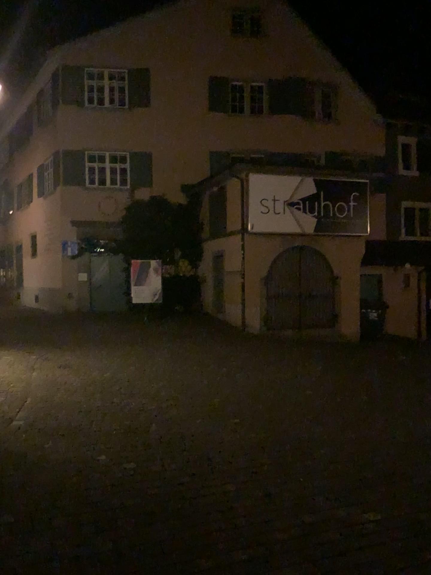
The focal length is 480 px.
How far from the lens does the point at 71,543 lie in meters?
2.56

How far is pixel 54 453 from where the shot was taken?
3771 millimetres

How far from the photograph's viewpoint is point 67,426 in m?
4.38

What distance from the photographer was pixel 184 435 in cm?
435

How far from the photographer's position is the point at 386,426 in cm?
483

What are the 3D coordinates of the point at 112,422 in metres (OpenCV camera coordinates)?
(-0.98, 1.35, 4.58)

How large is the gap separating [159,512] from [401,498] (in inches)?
66.1

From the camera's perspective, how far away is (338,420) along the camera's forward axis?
4984 millimetres

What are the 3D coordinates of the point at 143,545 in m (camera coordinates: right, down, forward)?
(-0.38, 1.42, 2.57)

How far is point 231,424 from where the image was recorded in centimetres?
475

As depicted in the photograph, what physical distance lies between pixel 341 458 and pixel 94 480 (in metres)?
2.00

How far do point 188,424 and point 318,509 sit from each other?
1851 mm

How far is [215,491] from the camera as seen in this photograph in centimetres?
327

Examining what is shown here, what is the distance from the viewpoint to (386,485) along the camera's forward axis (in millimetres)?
3506

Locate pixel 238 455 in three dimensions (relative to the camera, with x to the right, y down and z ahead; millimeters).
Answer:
(193, 1441, 3945)
